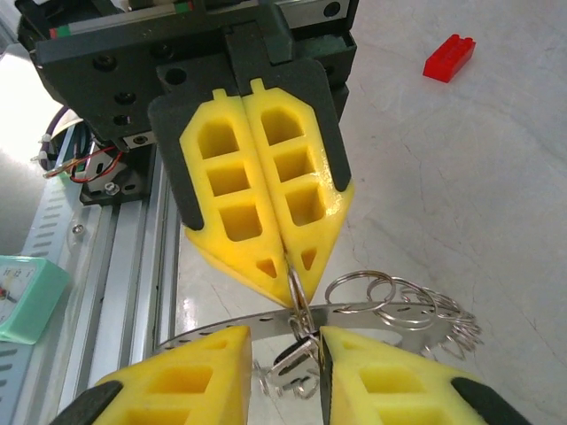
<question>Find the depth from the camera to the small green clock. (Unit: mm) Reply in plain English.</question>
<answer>Estimated at 261 millimeters.</answer>
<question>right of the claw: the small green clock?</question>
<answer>no</answer>
